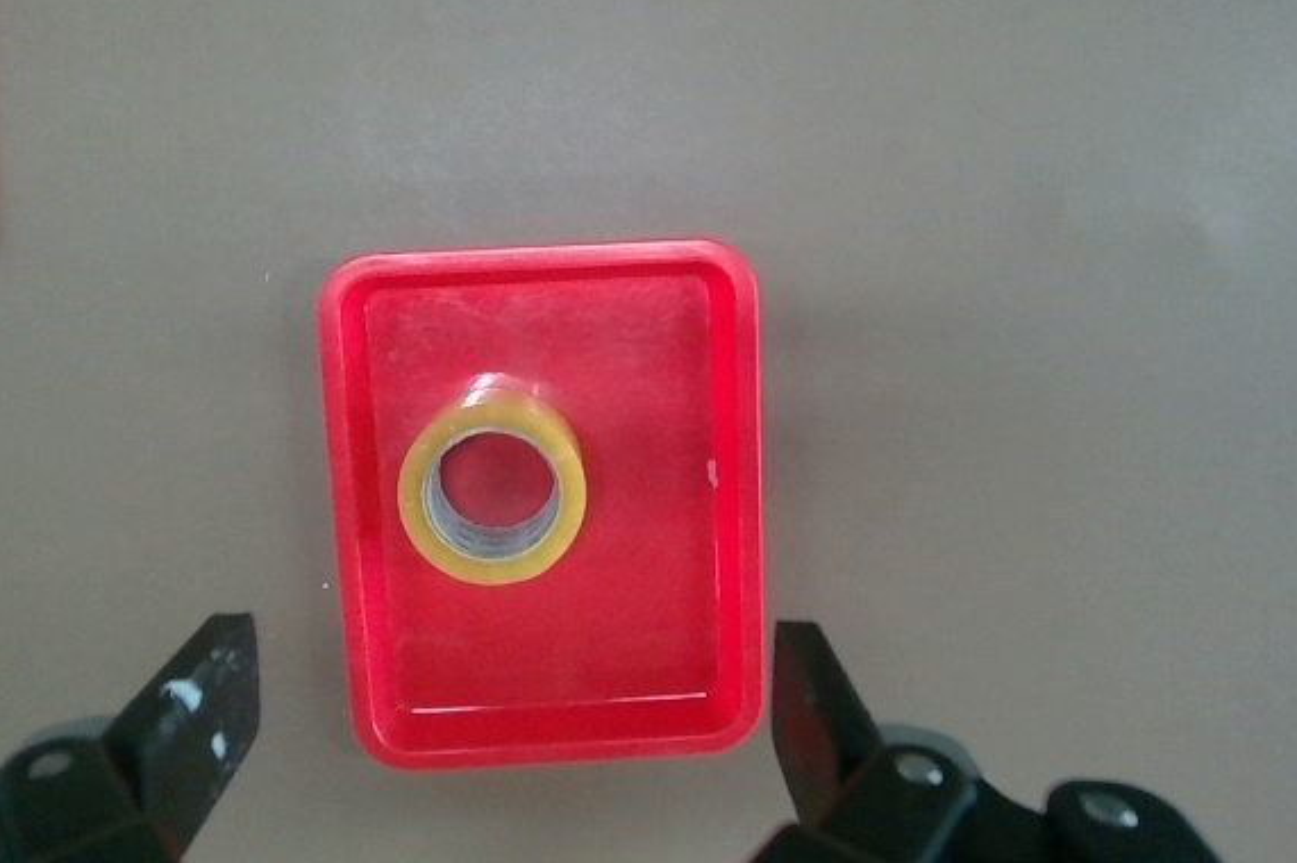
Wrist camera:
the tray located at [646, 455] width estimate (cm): 27.0
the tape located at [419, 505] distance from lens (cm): 51.6
